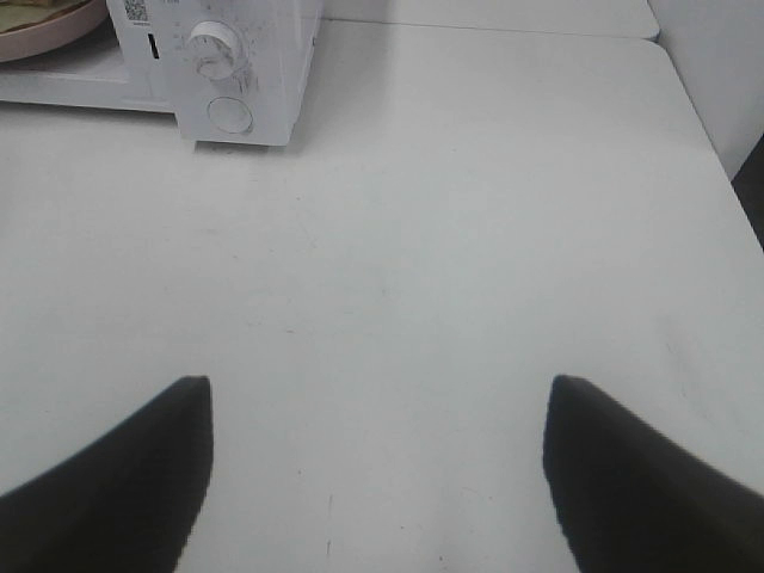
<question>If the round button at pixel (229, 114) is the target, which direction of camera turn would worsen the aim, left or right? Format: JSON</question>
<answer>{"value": "right"}</answer>
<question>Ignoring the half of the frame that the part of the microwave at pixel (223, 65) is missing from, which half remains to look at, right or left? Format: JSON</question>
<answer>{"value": "left"}</answer>
